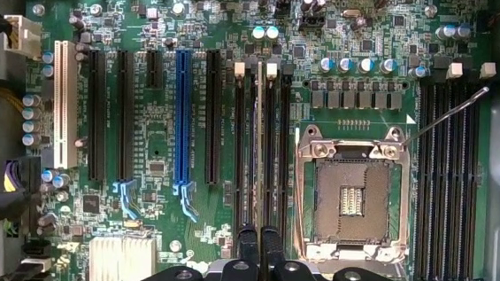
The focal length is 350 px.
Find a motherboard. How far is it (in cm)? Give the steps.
Position in the image: (153, 149)
Opposite edges: (24, 137), (486, 117)
Size in pixels = sqrt((486 - 24)^2 + (137 - 117)^2) = 462 px
Real size ≈ 31.6 cm
Depth = focal length * real size / size in pixels = 350 * 31.6 / 462 = 23.9 cm
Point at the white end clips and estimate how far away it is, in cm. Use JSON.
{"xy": [240, 70], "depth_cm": 22.3}
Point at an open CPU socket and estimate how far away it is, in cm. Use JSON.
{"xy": [352, 197], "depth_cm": 23.6}
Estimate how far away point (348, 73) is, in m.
0.23
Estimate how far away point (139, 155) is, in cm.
24.5
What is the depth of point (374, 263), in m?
0.23
